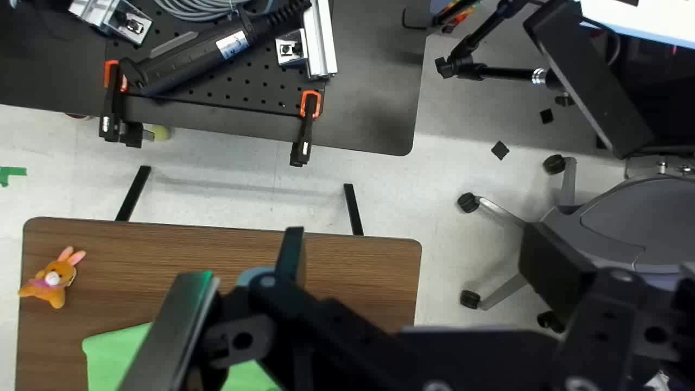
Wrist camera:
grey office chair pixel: (651, 223)
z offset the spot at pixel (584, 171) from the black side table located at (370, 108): 2.9 ft
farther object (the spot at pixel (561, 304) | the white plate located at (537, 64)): Not in the image
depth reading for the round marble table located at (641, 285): Not in the image
